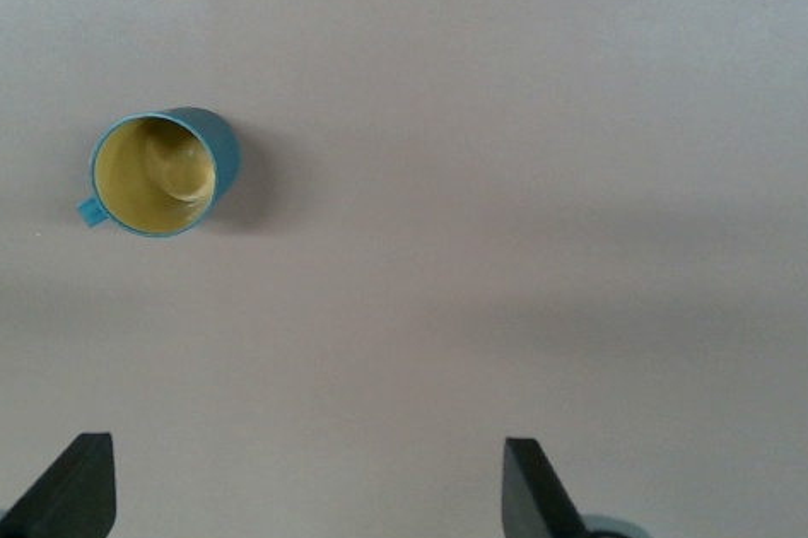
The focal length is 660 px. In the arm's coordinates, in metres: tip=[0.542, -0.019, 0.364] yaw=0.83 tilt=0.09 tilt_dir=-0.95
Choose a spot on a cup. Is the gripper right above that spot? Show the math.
Cup: pixel (164, 171)
Spot straight below the gripper: (349, 194)
Error right in the image ≈ -0.143 m
Error up in the image ≈ 0.021 m
Image right, in the arm's axes = (cos(yaw), sin(yaw)) = (cos(0.83), sin(0.83)) = (0.675, 0.738)
Image up, in the arm's axes = (-sin(yaw), cos(yaw)) = (-0.738, 0.675)
Move = error right · image right + error up · image up = -0.143 · (0.675, 0.738) + 0.021 · (-0.738, 0.675) = (-0.112, -0.091) m
New position = tip + move = (0.542, -0.019) + (-0.112, -0.091) = (0.430, -0.110) m
Length of the move = √((-0.112)² + (-0.091)²) = 0.144 m
Lined up (within 0.02 m)? 0.144 ≥ 0.02, so no
